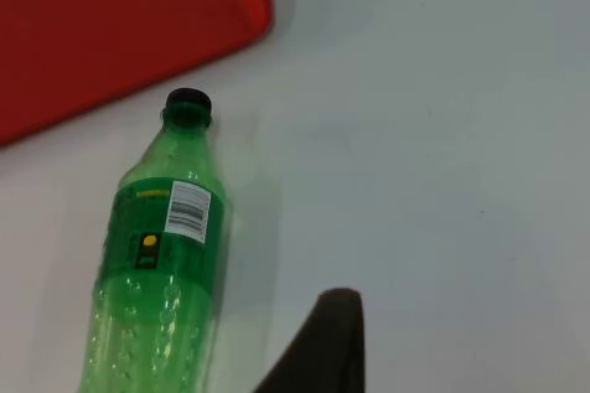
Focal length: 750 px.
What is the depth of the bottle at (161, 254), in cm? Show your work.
Real size ≈ 5.9 cm
Edges: (105, 243), (215, 265)
Apparent size = √((215 − 105)² + (265 − 243)²) = 112 px
Depth = focal length × real size / apparent size = 750 × 5.9 / 112 = 39.5 cm
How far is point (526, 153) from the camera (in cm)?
48.8
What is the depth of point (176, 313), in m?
0.384
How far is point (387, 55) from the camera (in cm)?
55.5
